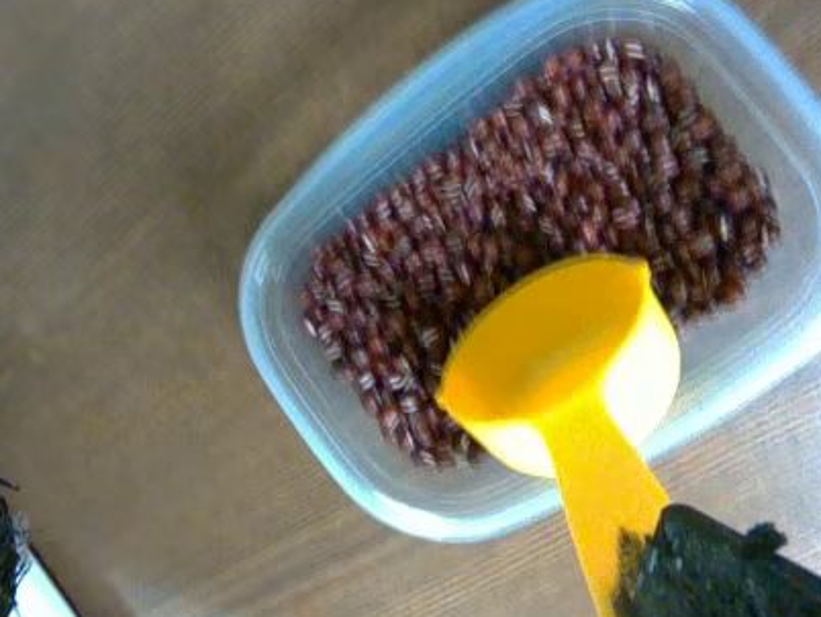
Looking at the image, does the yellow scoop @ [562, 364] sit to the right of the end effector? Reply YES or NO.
YES

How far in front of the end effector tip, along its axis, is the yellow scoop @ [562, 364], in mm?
The yellow scoop @ [562, 364] is 74 mm ahead.

